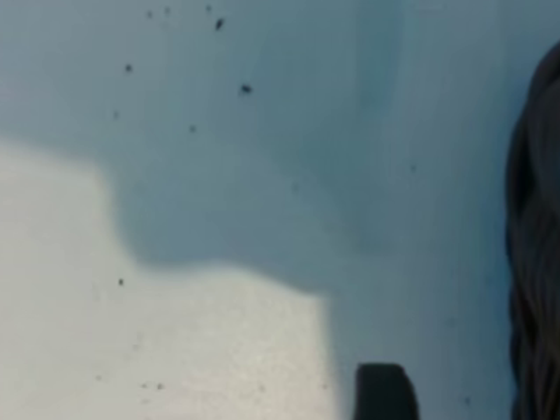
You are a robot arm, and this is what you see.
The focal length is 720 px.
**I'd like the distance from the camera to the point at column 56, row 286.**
18 cm

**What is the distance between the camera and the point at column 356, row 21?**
17 cm

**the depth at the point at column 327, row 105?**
18 cm

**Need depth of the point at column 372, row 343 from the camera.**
19 cm

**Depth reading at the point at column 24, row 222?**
17 cm

